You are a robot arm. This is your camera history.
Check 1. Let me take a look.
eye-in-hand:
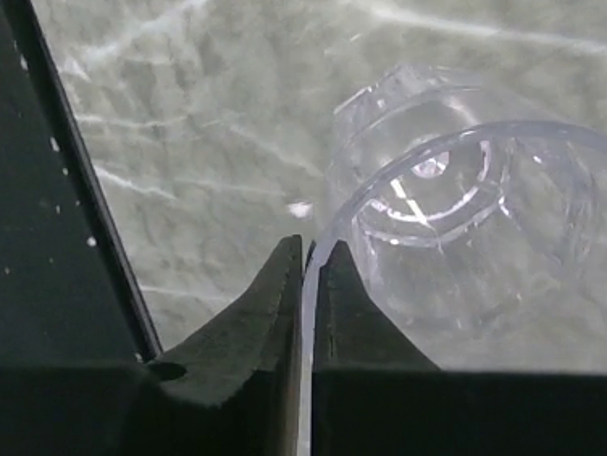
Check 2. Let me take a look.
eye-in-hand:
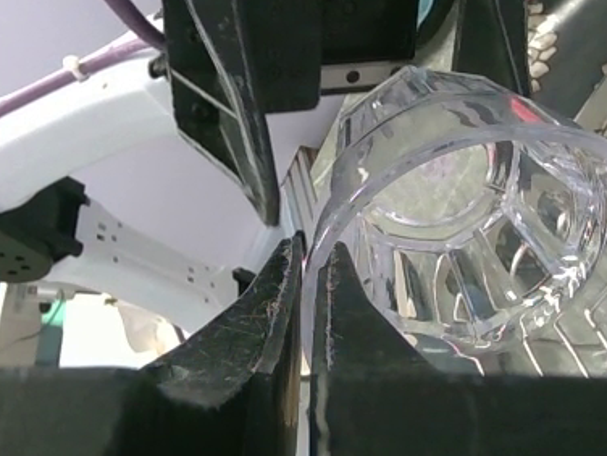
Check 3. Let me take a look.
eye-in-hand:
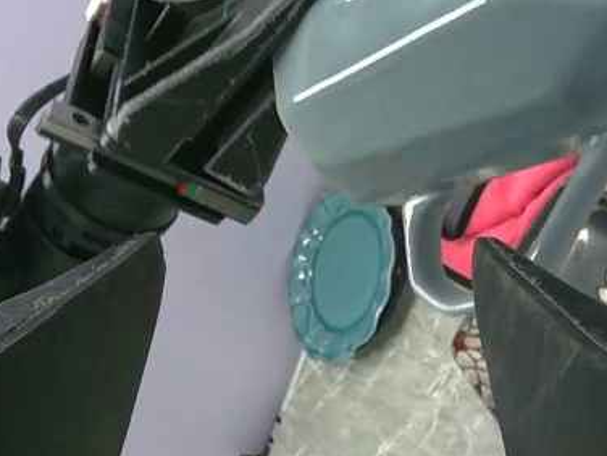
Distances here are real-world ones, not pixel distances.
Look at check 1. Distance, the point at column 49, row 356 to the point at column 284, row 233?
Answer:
About 4.6 inches apart.
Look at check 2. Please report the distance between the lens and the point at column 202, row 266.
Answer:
It's 25.7 inches away.
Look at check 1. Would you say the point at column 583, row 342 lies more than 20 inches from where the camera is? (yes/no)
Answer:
No.
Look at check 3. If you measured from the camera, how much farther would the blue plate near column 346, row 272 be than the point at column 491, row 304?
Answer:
23.7 inches, approximately.
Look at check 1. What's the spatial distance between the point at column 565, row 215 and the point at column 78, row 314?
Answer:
approx 8.0 inches
